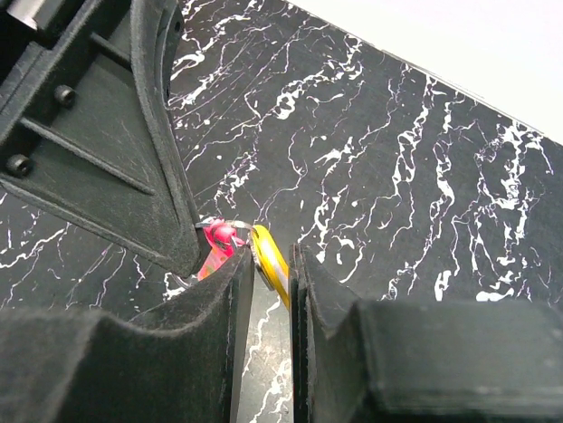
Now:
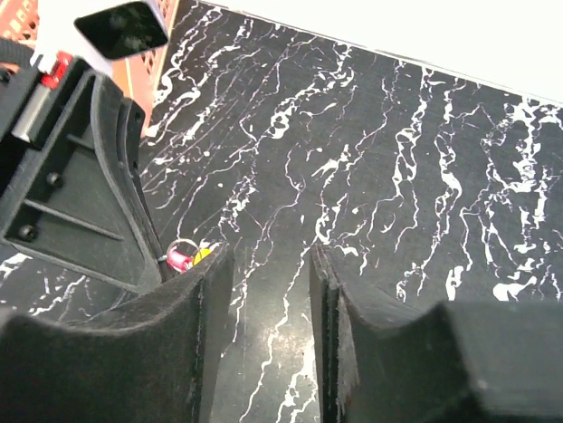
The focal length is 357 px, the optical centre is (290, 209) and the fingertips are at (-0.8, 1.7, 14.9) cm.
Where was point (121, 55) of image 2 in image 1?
out of view
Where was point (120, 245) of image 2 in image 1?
[149, 201]
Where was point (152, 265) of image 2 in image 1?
[189, 233]
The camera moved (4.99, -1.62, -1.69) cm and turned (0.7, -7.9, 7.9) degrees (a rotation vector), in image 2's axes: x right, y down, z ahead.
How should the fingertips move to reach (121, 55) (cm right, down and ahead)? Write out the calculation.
Match in image 1: out of view, so can't triangulate
Depth: about 22.1 cm
Right of the camera: about -10.6 cm
Down from the camera: about -9.7 cm
From the fingertips = (right, down, depth) - fingertips = (-10.6, -9.7, 22.1) - (-0.8, 1.7, 14.9) = (-9.8, -11.4, 7.2) cm
Between the fingers? no
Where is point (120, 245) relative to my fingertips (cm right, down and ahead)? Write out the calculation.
Match in image 1: (149, 201)
Lens distortion: small
Without the rotation = (149, 201) rotated by (-0.7, 7.9, -7.9) degrees = (204, 221)
Parallax in x = 204 - 120 = 84 px
Pixels from centre = 204 - 290 = -86 px
Depth = (focal length * move right - pixels from centre * move ahead) / parallax = (357 * 4.99 - (-86) * (-1.69)) / 84 = (1781.43 - 145.34) / 84 = 1636.09 / 84 = 19.5 cm
Right of the camera = (x - centre x) * depth / focal length = (120 - 290) * 19.5 / 357 = -9.3 cm
Down from the camera = (y - centre y) * depth / focal length = (245 - 209) * 19.5 / 357 = 2.0 cm
From the fingertips = (right, down, depth) - fingertips = (-9.3, 2.0, 19.5) - (-0.8, 1.7, 14.9) = (-8.5, 0.3, 4.6) cm
Between the fingers? no
